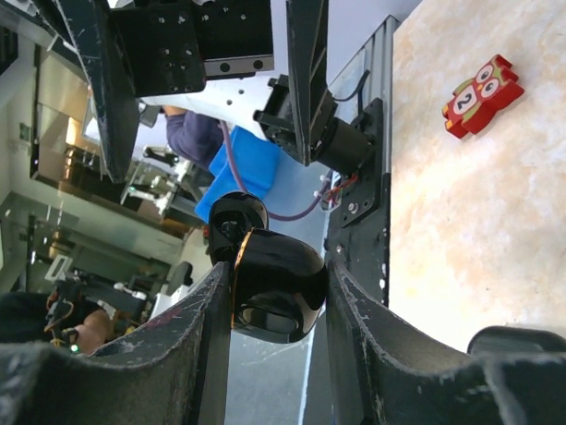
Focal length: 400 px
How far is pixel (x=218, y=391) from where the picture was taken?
10.2 cm.
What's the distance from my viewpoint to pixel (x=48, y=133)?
459.6 cm.
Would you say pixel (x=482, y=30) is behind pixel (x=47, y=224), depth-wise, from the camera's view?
No.
